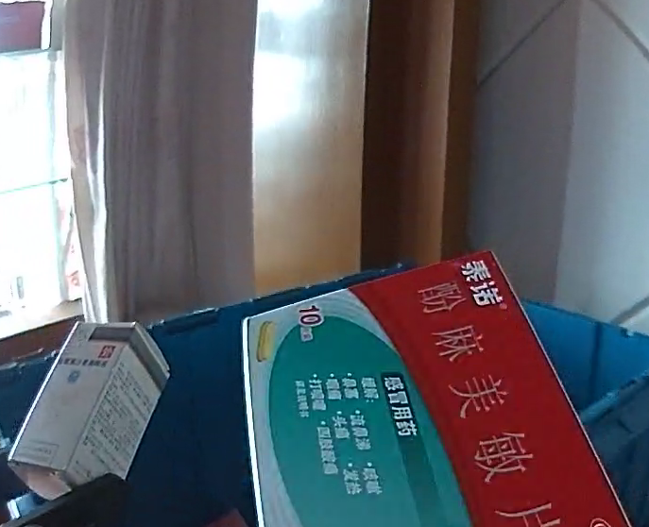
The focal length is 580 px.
In this photo, of the spot at (330,506) and the spot at (34,218), the more distant one is the spot at (34,218).
The real-world distance between the spot at (530,444) and the spot at (128,259) is approximately 153.1 centimeters.
From the camera's viewpoint, the farther of the spot at (128,259) and the spot at (188,364) is the spot at (128,259).
Looking at the spot at (168,117) and the spot at (530,444), the one further back is the spot at (168,117).
Looking through the camera, the spot at (557,188) is about 76.3 centimeters away.
